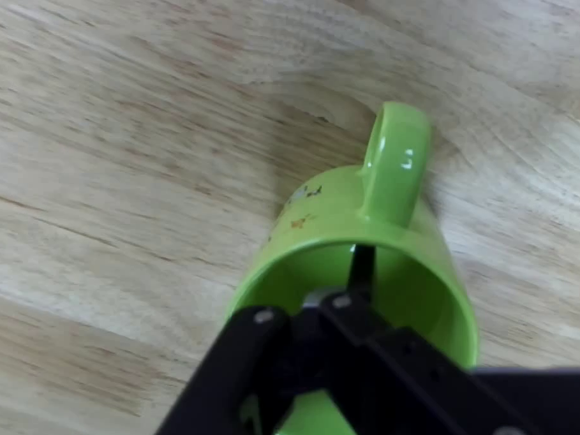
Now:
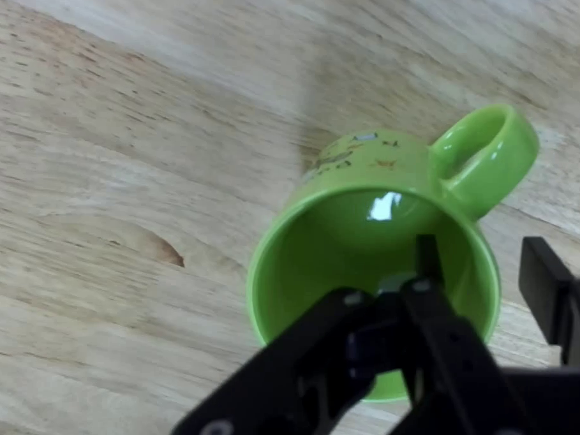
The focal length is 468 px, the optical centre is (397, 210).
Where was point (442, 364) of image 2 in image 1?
on the gripper
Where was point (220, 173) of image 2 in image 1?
[457, 34]
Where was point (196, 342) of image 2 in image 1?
hidden
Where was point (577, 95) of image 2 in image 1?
out of view
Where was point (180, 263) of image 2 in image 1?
hidden
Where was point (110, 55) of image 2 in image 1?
out of view
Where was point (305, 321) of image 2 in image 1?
on the gripper
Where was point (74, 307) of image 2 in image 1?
[259, 200]
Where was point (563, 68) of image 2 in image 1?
out of view
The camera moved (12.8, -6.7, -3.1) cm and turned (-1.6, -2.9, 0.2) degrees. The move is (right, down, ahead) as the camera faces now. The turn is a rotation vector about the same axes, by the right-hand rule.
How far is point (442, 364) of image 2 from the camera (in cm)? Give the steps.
Same point in image 1: it moves with the camera, so can't triangulate
Estimated depth: about 8.9 cm
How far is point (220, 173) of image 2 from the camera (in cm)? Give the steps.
Same point in image 1: (457, 34)
Lens distortion: small
Corrected for the turn = (457, 34) rotated by (1.6, 2.9, -0.2) degrees = (481, 17)
Shift in x = 481 - 220 = 261 px
Pixels from centre = 481 - 397 = 84 px
Depth = (focal length * move right - pixels from centre * move ahead) / shift = (468 * 12.8 - 84 * (-3.1)) / 261 = (5990.4 - (-260.4)) / 261 = 6250.8 / 261 = 23.9 cm
